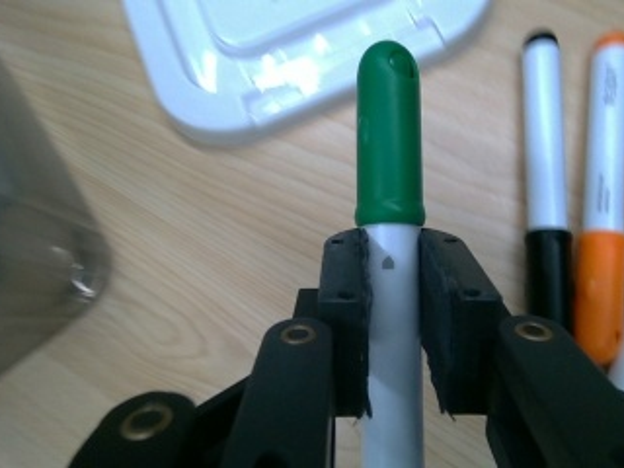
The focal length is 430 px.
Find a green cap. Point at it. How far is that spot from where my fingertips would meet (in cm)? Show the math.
Where the fingertips would meet: at (389, 258), depth ≈ 11.2 cm
Green cap: at (390, 147), depth ≈ 10.4 cm
Forward = object depth − fingertip depth = 10.4 − 11.2 = -0.8 cm
Right of the fingertips ≈ 0.0 cm
Down from the fingertips ≈ -2.8 cm
Distance = √(forward² + right² + down²) = √((-0.8)² + 0.0² + (-2.8)²) = 2.9 cm
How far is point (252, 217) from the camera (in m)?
0.190
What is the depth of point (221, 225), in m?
0.190
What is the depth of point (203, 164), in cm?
19.8
